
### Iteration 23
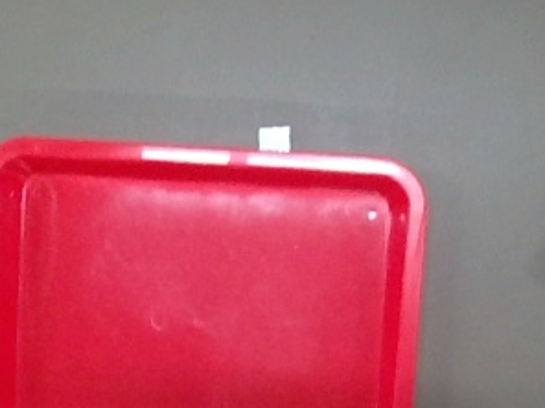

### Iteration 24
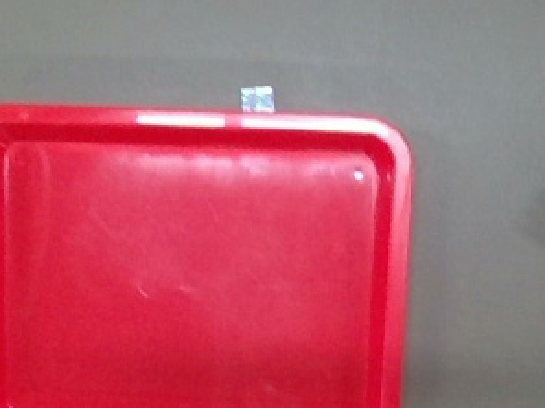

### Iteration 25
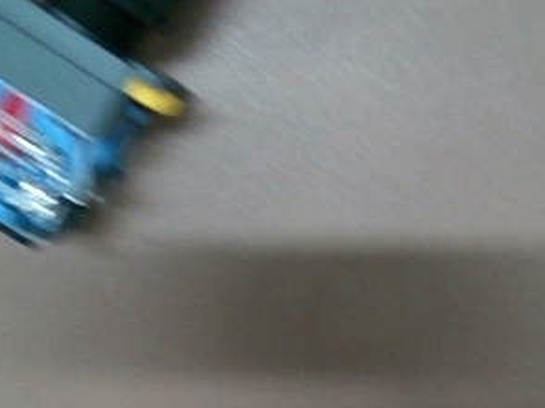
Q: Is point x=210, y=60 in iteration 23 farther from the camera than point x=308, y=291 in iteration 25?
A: Yes
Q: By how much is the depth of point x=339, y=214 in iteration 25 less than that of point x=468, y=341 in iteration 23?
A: 39.1 centimetres
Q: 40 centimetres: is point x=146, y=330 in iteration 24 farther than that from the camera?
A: Yes
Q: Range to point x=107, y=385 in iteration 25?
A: 16.4 centimetres
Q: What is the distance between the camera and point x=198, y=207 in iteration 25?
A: 15.9 centimetres
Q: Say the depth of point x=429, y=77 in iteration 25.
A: 15.6 centimetres
